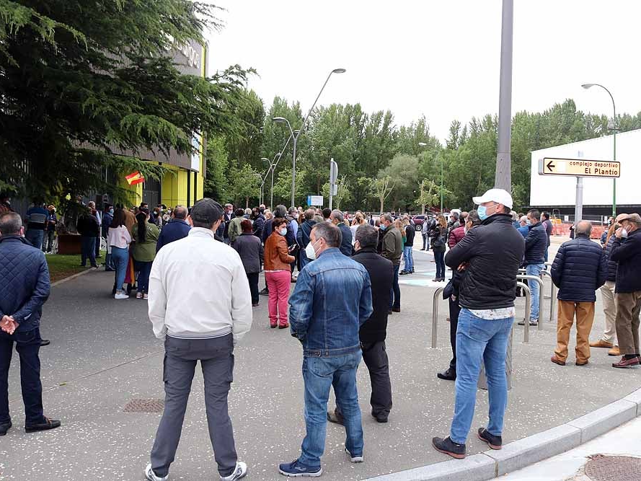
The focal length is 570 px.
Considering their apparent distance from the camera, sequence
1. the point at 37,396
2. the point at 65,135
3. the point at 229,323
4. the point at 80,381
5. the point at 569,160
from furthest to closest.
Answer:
the point at 65,135 → the point at 569,160 → the point at 80,381 → the point at 37,396 → the point at 229,323

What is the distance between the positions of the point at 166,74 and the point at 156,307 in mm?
7930

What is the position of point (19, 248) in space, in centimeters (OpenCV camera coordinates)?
(-245, 6, 470)

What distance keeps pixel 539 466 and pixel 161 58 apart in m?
9.35

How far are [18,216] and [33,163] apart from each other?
22.1ft

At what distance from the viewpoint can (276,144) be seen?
261 feet

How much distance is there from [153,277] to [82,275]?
1124 centimetres

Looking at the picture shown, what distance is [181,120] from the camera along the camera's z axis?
424 inches

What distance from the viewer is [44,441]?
14.8 feet

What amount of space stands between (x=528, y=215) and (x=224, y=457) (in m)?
8.48

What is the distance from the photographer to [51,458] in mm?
4210

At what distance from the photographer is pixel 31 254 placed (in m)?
4.71

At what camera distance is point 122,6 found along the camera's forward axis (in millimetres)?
9254

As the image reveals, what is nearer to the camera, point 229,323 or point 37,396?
point 229,323

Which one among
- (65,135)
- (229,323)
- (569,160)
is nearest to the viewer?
(229,323)

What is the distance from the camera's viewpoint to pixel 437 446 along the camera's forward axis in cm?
442

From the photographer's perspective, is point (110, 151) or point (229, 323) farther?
point (110, 151)

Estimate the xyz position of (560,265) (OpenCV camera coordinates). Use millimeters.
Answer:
(2993, 315, 7033)

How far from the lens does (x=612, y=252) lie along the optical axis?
7314mm

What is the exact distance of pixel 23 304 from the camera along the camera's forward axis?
15.3ft

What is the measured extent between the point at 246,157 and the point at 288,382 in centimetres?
7319

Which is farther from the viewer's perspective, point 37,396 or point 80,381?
point 80,381

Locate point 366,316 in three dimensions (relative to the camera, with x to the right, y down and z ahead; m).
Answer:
(0.35, 0.57, 4.26)
